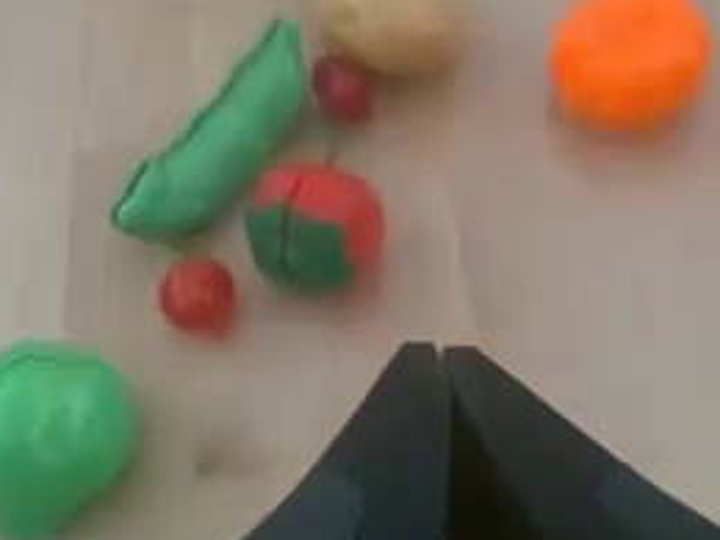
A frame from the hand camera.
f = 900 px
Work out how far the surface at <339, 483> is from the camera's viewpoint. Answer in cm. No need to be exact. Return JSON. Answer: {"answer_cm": 7}
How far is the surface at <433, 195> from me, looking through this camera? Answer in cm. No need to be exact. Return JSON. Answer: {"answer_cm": 32}
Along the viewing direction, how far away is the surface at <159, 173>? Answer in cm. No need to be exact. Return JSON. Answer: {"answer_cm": 31}
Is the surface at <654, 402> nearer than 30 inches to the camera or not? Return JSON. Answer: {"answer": true}
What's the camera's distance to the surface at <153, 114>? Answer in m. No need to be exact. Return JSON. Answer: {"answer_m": 0.35}
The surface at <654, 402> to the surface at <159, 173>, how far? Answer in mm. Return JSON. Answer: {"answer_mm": 179}
